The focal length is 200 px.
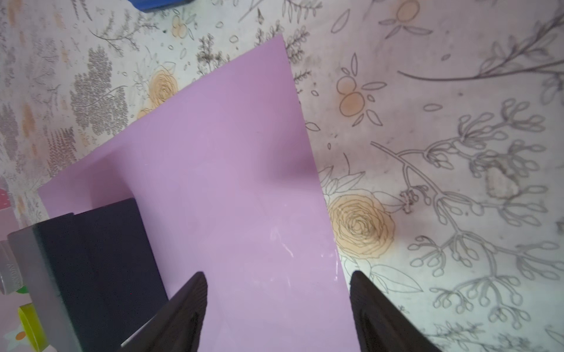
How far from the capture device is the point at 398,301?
0.114m

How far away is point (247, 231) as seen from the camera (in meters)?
0.157

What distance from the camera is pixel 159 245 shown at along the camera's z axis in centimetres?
22.3

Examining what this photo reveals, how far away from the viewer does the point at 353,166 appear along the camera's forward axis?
11.2 cm

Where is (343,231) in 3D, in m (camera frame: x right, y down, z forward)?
(0.040, 0.035, 0.122)

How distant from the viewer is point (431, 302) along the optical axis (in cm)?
10.7

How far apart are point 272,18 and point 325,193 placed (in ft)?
0.340

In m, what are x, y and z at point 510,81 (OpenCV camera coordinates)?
(0.093, -0.034, 0.079)

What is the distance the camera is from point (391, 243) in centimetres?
11.0

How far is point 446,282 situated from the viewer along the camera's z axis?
10.2cm

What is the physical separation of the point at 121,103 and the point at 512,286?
316 millimetres

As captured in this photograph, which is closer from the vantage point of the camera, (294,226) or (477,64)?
(477,64)

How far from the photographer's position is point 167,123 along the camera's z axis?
17.8 cm

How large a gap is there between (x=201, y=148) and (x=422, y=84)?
150mm

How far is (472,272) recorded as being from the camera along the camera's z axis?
9.6cm

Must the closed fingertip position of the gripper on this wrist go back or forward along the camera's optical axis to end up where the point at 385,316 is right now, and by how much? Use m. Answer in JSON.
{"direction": "back", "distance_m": 0.028}

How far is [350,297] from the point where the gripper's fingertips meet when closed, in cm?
3.7

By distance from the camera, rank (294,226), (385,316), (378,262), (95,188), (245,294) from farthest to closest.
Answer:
(95,188), (245,294), (294,226), (378,262), (385,316)

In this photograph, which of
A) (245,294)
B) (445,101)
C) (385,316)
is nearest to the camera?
(385,316)

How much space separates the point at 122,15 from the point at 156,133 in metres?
0.103

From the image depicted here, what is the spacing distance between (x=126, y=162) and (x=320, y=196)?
22.2cm

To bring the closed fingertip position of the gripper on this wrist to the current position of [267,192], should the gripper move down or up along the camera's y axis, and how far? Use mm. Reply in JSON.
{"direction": "up", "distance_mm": 36}

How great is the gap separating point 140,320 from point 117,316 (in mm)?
25

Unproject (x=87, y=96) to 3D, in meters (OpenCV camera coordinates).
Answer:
(-0.227, -0.083, 0.235)

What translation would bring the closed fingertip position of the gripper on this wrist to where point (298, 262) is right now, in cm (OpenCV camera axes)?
(1.5, 1.0, 4.6)

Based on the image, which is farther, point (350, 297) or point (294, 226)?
point (294, 226)

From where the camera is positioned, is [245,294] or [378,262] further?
[245,294]
